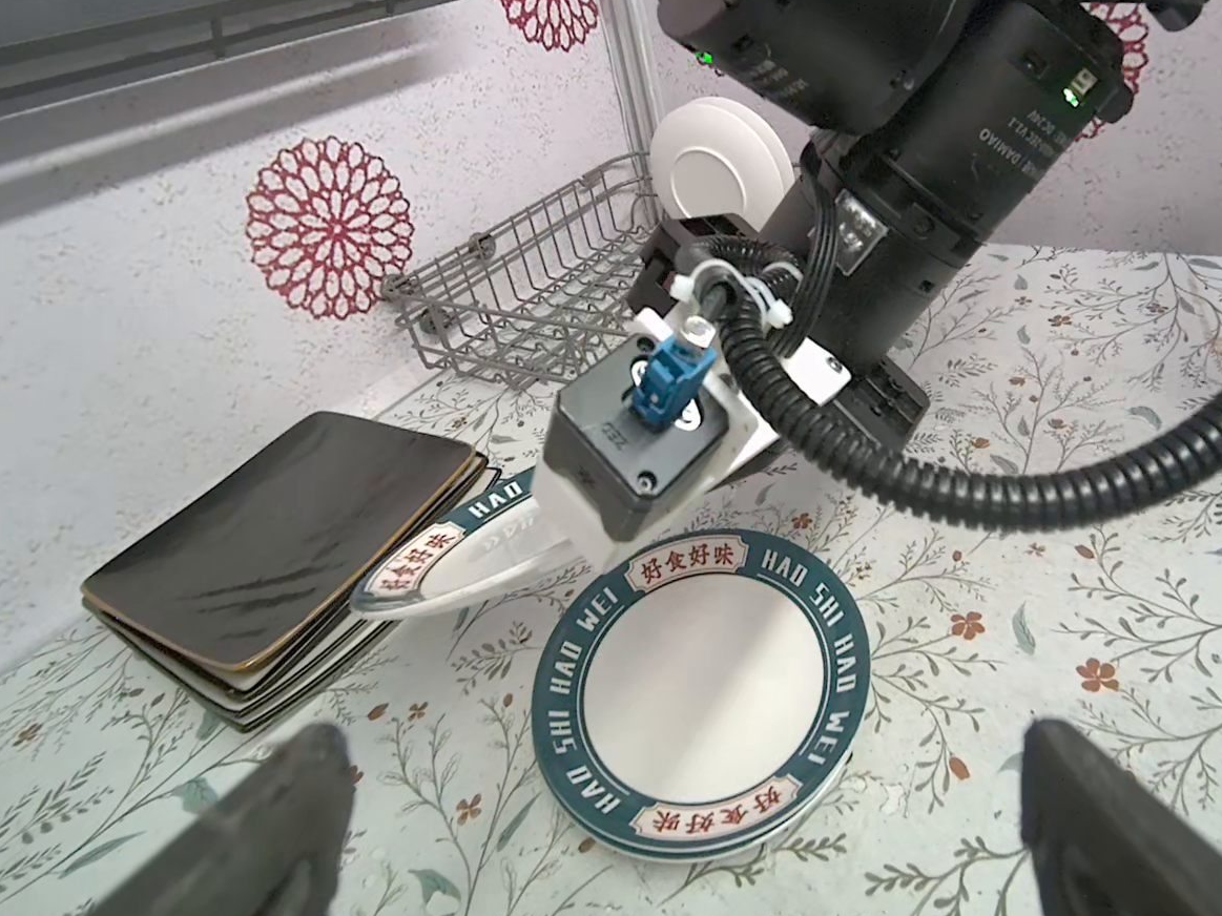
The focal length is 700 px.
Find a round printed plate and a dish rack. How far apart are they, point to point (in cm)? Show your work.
Round printed plate: pixel (702, 672), depth ≈ 38.6 cm
Dish rack: pixel (555, 262), depth ≈ 94.1 cm
Offset in the image plane ≈ 33.8 cm
Depth offset = 94.1 - 38.6 = 55.5 cm
Distance = √(offset in the image plane² + depth offset²) = √(33.8² + 55.5²) = 65.0 cm
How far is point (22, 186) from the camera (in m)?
0.530
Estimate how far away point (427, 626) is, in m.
0.473
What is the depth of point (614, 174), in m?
1.017
